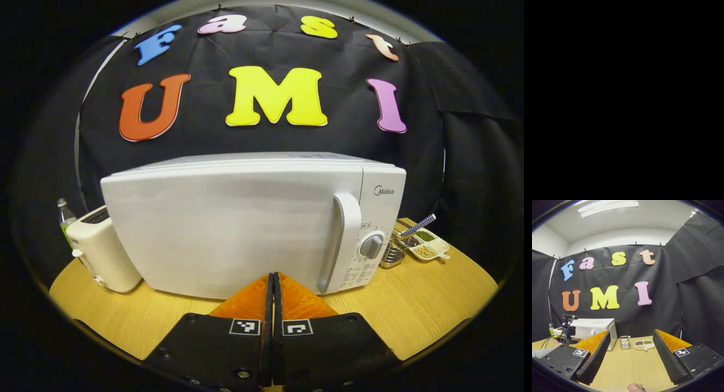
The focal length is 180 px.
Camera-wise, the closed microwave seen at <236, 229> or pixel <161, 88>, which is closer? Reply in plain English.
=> The closed microwave seen at <236, 229>.
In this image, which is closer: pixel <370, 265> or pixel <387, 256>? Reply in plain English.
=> Pixel <370, 265> is nearer.
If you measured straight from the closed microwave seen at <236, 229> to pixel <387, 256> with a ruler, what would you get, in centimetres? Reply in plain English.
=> Around 33.5 centimetres.
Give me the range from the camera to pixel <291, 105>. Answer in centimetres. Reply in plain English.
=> It's 49.0 centimetres away.
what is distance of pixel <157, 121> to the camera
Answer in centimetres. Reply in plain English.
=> That's 47.3 centimetres.
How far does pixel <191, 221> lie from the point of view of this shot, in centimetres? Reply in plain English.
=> Depth: 16.5 centimetres.
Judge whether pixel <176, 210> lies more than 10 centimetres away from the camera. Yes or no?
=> yes
